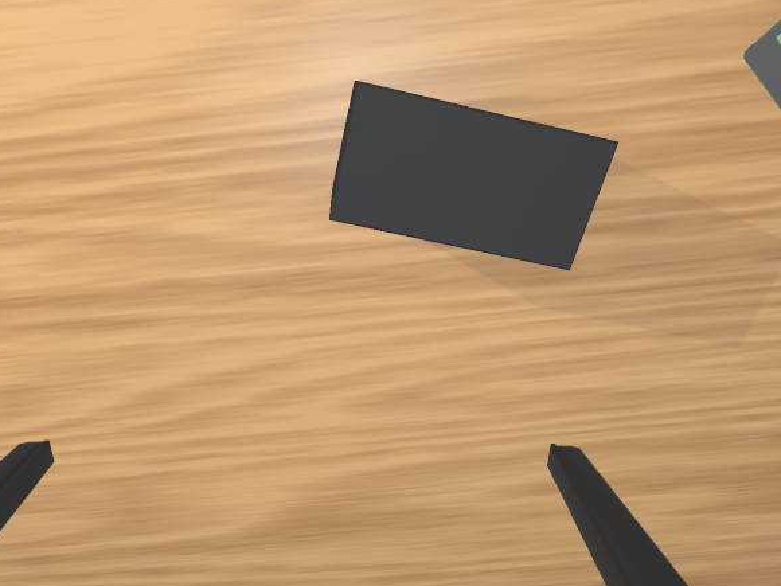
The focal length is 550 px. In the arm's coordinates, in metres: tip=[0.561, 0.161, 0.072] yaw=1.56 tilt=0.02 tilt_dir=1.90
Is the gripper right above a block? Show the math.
Block: pixel (467, 176)
Going straight down, the gripper lands at: (326, 227)
Error right in the picture ≈ 0.051 m
Error up in the picture ≈ 0.034 m
Picture right, in the arm's axes = (cos(yaw), sin(yaw)) = (cos(1.56), sin(1.56)) = (0.011, 1.000)
Picture up, in the arm's axes = (-sin(yaw), cos(yaw)) = (-1.000, 0.011)
Move = error right * picture right + error up * picture up = 0.051 * (0.011, 1.000) + 0.034 * (-1.000, 0.011) = (-0.033, 0.051) m
New position = tip + move = (0.561, 0.161) + (-0.033, 0.051) = (0.528, 0.212) m
Distance to move = sqrt((-0.033)^2 + 0.051^2) = 0.061 m
Lined up (within 0.02 m)? 0.061 >= 0.02, so no
